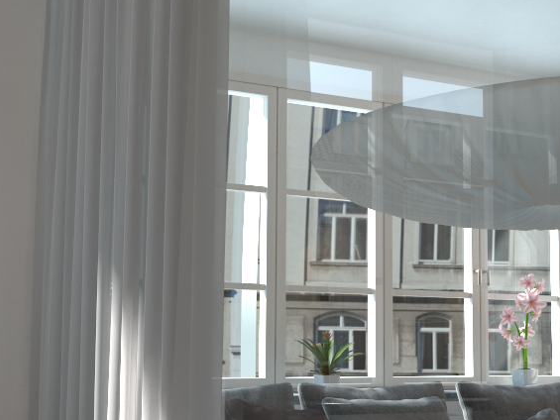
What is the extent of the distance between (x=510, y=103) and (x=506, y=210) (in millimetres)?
129

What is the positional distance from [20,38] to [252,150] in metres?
1.90

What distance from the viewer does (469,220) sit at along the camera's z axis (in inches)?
44.3

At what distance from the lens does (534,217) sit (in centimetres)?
102

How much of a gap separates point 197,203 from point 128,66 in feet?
2.30

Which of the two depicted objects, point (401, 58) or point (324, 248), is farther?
point (324, 248)

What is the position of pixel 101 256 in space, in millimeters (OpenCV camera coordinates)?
(-456, 118, 2222)

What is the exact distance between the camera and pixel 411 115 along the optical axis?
4.13ft

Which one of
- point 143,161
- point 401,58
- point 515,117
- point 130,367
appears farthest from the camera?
point 143,161

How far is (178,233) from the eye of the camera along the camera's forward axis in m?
1.78

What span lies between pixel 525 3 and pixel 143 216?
1.25 m

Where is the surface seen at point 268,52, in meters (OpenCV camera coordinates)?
(-0.02, -0.30, 1.71)

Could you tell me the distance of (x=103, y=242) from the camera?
222 cm

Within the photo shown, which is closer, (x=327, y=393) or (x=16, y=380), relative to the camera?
(x=327, y=393)

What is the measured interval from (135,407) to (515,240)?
3.92ft

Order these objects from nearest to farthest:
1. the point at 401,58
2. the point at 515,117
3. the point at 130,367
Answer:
the point at 515,117
the point at 401,58
the point at 130,367

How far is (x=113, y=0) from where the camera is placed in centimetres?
234

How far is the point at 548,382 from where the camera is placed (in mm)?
976

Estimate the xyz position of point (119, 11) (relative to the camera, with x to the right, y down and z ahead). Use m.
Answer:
(-0.42, -0.51, 2.30)

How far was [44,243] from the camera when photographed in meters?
3.03

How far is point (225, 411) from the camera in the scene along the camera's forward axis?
5.80 feet

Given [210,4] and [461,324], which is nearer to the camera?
[461,324]

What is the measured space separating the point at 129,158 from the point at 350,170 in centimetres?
82
